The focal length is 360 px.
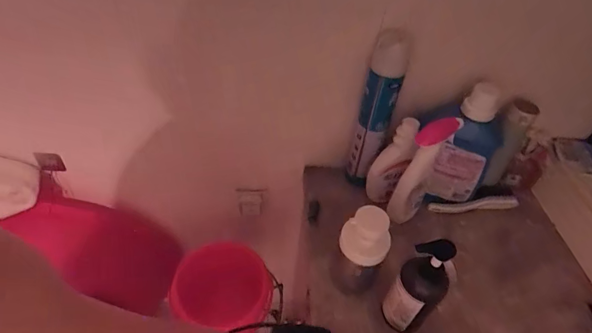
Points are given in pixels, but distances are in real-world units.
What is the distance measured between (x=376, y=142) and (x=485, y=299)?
1.170 feet

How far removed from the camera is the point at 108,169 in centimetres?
92.9

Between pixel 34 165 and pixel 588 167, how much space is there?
127.6cm

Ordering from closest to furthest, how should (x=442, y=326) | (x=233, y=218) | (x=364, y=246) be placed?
(x=364, y=246)
(x=442, y=326)
(x=233, y=218)

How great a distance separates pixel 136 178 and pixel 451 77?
80.5 centimetres

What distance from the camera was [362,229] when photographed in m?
0.541

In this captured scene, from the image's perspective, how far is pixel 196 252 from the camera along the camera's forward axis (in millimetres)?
818

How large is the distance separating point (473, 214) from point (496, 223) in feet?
0.160

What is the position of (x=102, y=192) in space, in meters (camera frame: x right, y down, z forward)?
(-0.523, 0.071, 0.962)

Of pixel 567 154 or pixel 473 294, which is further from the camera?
pixel 567 154

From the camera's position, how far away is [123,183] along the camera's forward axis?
0.958 meters

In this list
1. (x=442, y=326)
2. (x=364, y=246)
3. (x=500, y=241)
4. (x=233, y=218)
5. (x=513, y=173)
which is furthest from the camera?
(x=233, y=218)

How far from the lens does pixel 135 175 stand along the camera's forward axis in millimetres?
943

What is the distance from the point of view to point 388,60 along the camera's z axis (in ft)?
2.091

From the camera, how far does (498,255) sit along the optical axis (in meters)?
0.720

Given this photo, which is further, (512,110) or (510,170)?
(510,170)

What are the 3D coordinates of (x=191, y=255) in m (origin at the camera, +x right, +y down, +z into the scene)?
(-0.240, 0.204, 0.817)

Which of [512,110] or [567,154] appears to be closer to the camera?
[512,110]

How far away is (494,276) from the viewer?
68.8 cm

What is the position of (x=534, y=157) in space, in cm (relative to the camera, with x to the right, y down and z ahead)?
(55.9, -2.1, 83.4)

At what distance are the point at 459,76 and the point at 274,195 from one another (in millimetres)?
525

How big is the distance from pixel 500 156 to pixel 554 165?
17.5cm

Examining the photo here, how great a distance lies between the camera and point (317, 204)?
787mm
